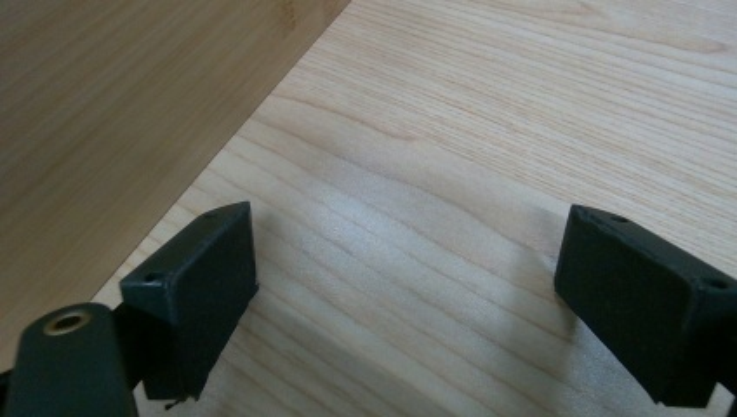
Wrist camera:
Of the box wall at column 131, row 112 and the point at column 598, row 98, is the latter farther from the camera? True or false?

true

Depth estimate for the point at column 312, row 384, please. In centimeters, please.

11 cm

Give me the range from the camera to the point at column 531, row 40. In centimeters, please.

16 cm

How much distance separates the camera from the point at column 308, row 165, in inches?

5 in

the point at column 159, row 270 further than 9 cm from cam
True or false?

false

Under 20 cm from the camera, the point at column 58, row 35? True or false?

true

